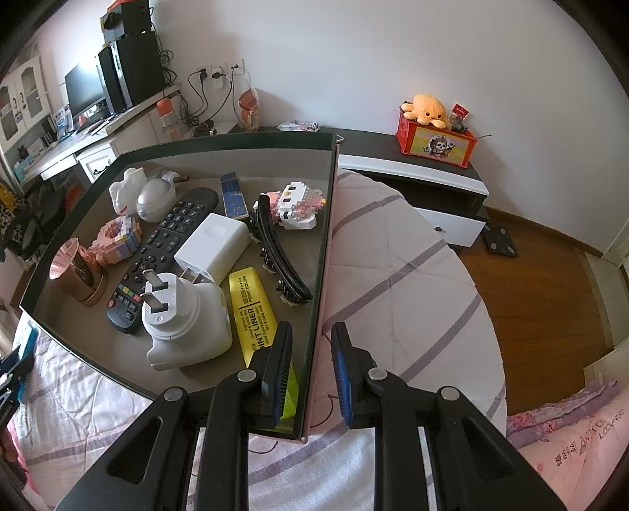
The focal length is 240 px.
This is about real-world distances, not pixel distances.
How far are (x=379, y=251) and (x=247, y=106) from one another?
1.037m

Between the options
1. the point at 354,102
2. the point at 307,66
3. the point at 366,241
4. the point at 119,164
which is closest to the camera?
the point at 366,241

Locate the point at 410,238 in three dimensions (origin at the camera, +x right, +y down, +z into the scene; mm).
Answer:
(86, -27, 193)

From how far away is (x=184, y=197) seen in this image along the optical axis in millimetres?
202

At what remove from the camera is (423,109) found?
2.327 ft

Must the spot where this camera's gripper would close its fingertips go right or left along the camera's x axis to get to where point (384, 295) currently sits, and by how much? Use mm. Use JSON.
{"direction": "right", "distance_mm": 51}

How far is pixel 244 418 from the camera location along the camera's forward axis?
0.193 ft

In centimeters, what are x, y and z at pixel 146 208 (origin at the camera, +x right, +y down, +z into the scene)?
(-14.9, -5.6, 18.1)

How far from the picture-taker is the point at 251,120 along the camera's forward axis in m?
0.935

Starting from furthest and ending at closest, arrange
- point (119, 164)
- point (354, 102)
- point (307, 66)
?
1. point (354, 102)
2. point (307, 66)
3. point (119, 164)

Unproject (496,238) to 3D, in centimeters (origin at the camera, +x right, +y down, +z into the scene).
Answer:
(111.3, -18.7, 111.6)

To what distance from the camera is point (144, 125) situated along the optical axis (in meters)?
0.718

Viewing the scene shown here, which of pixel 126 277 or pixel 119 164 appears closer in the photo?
pixel 126 277

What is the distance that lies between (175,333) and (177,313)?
1.3 cm

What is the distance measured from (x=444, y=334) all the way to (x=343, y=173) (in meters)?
0.192

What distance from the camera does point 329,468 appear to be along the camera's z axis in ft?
0.329

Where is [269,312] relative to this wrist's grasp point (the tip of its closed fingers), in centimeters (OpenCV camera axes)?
(-2.5, -1.1, 1.4)

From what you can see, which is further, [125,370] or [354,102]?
[354,102]

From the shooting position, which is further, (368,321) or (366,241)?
(366,241)

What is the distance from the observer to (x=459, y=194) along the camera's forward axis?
0.873 metres

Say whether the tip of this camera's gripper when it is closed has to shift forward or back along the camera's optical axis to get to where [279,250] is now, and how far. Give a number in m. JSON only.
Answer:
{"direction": "forward", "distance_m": 0.035}

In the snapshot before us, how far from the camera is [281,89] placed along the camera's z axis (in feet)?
2.876

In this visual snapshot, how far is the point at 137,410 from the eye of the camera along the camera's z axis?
4.50 inches

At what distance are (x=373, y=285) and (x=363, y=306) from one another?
0.018 m

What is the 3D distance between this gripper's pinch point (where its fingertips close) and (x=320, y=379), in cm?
2.9

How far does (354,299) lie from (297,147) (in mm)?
151

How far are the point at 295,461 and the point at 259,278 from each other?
0.118 m
